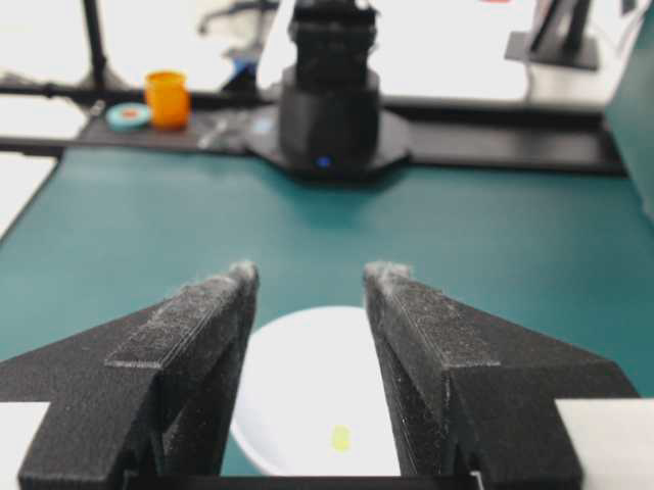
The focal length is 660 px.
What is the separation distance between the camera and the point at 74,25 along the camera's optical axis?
1255 millimetres

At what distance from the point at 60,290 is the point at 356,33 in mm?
387

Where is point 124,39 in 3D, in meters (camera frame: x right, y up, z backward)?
(-0.362, 0.392, -1.208)

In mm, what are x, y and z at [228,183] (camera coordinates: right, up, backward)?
(-110, 83, -771)

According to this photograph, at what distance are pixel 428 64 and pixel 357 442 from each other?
864 millimetres

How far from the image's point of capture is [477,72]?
3.615ft

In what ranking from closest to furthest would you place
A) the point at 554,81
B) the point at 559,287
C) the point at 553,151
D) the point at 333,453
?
the point at 333,453 < the point at 559,287 < the point at 553,151 < the point at 554,81

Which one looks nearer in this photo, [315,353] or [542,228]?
[315,353]

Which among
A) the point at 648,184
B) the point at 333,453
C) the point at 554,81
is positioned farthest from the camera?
the point at 554,81

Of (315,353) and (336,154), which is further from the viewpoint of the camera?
(336,154)

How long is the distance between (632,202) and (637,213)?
27 millimetres

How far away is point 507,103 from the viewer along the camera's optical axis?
0.955 meters

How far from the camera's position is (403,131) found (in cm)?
85.3

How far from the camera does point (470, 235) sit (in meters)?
0.694

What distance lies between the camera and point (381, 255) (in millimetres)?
658

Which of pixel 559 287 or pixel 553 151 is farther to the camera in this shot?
pixel 553 151

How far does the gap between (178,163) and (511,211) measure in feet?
1.299

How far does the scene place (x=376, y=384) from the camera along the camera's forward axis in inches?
18.81

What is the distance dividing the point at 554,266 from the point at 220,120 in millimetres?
487

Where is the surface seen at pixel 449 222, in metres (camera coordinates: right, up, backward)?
(0.136, 0.035, -0.714)

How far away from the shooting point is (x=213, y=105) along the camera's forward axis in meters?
0.951

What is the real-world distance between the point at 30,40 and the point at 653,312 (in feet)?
3.598

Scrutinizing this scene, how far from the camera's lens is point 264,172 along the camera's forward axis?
796 mm
